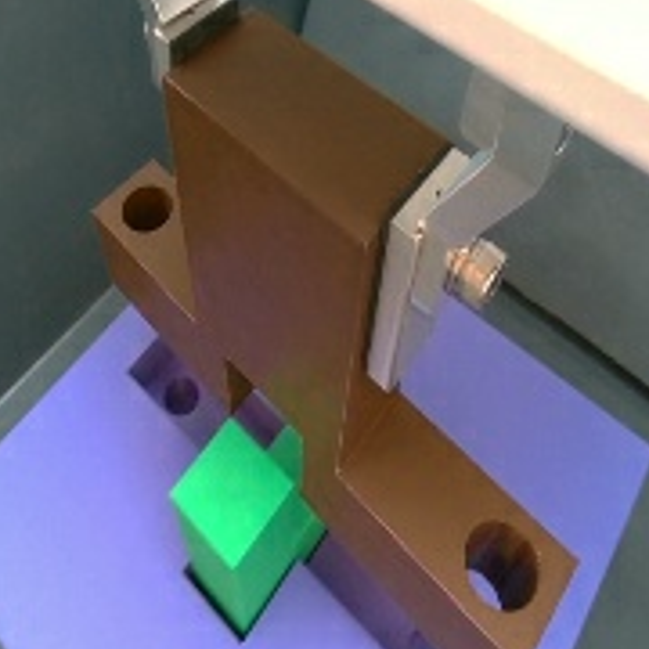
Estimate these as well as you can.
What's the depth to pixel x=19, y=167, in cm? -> 29.3 centimeters
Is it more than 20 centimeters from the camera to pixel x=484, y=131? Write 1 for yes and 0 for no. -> 0
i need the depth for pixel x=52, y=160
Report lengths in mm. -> 307 millimeters
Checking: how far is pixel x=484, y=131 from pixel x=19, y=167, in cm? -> 27.5 centimeters
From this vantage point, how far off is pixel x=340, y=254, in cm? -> 11.4 centimeters
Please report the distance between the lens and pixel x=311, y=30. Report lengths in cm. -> 42.0 centimeters
